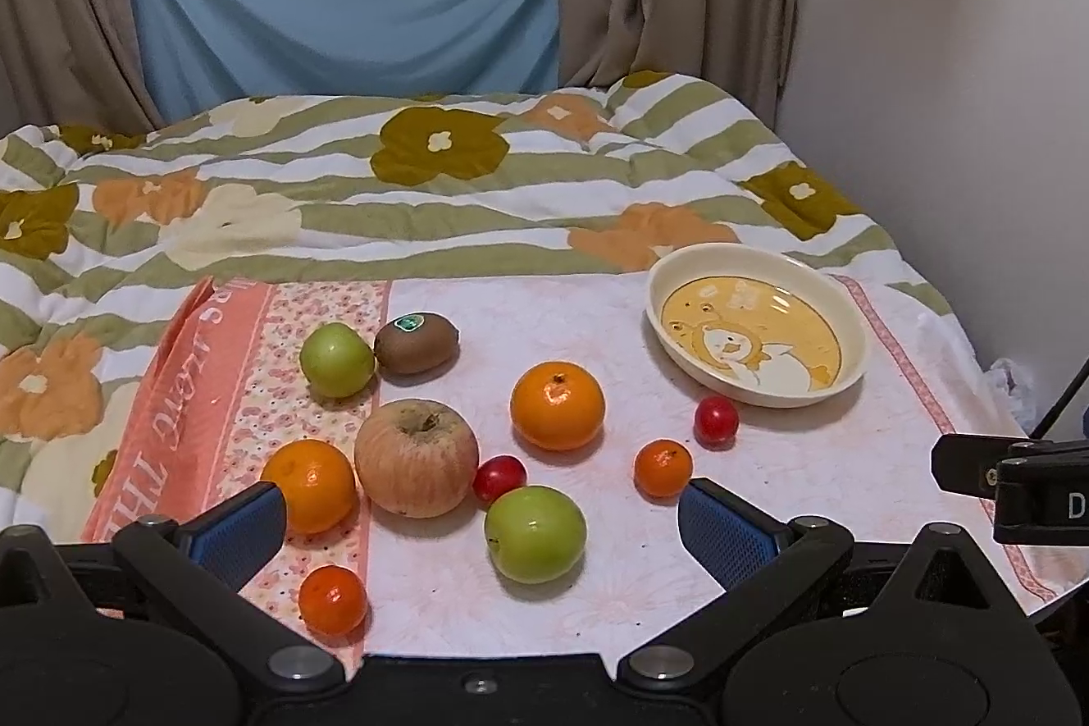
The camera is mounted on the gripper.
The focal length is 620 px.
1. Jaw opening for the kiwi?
~6.3 cm
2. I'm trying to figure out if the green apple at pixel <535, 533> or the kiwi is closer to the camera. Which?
the green apple
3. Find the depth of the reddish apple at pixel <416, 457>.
~32.4 cm
